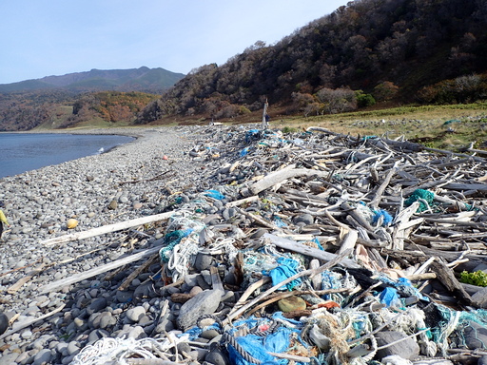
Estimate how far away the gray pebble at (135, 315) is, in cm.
310.0
